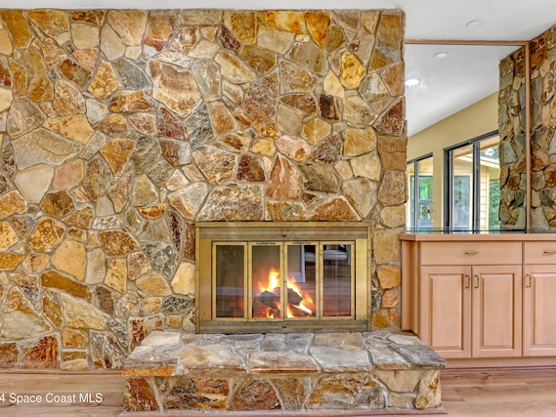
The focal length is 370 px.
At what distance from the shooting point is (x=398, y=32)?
2591 mm

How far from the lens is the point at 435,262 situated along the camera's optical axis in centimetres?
246

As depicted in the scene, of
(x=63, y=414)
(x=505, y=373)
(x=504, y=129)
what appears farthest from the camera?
(x=504, y=129)

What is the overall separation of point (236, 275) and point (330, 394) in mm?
971

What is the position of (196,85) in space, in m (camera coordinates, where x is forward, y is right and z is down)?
(2.57, -0.57, -0.86)

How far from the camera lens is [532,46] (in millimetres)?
2940

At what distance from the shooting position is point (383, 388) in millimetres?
2030

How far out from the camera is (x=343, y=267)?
8.49 ft

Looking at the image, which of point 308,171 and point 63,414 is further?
point 308,171

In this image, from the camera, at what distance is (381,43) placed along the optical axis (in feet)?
8.53

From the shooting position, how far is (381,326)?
2.59m

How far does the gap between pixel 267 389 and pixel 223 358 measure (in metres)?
0.29

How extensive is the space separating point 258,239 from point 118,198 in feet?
3.31

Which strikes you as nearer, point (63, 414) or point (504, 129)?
point (63, 414)

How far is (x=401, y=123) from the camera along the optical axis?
2.60m

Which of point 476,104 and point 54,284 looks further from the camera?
point 476,104

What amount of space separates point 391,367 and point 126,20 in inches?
110

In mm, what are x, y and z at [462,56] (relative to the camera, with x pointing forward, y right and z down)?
(2953, 1499, -1237)

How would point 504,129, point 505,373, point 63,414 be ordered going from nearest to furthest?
point 63,414 → point 505,373 → point 504,129

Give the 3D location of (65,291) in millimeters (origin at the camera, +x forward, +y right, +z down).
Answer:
(2557, -1470, 576)

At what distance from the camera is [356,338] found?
94.0 inches

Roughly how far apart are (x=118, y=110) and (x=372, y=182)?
6.06 ft

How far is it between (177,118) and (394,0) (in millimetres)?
1676
